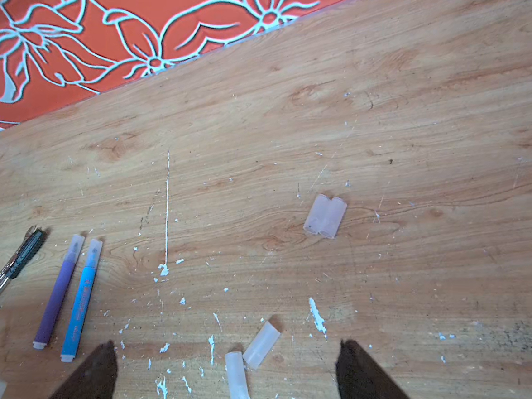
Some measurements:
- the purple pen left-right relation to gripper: left
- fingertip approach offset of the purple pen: 227 mm
